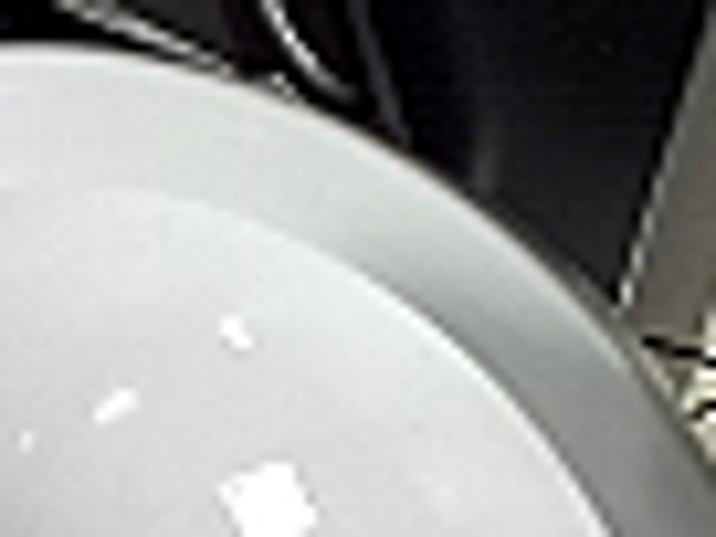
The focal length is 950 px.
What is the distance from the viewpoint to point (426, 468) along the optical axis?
0.14m

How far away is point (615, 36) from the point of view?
0.40 m

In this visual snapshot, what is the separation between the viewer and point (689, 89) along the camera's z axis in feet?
1.27

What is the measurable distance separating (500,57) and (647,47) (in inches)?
2.67

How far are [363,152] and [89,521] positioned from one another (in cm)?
8.8

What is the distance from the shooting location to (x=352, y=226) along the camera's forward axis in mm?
135

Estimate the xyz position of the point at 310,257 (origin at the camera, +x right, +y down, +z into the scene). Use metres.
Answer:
(-0.006, -0.002, 0.142)

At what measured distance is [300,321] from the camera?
0.486 feet

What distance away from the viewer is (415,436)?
14.2 centimetres

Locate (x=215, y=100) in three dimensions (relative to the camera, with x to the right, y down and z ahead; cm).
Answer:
(-1.9, -2.3, 13.5)

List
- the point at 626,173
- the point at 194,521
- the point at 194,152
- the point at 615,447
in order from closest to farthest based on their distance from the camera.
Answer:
the point at 615,447, the point at 194,152, the point at 194,521, the point at 626,173

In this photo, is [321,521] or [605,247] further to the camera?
[605,247]

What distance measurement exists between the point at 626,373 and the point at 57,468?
0.10 m

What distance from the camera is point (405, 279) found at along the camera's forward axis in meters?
0.13

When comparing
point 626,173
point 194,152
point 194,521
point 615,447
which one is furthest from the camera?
point 626,173

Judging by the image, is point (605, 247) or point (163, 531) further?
point (605, 247)

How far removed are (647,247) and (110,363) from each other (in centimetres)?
29.7

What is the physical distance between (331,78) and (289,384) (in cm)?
28.5

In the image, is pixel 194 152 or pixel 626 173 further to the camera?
pixel 626 173

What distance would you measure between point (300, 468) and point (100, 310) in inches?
1.61

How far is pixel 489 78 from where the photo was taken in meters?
0.43

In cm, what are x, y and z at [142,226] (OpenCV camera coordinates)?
(-3.2, -0.6, 15.2)

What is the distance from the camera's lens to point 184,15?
1.264 ft
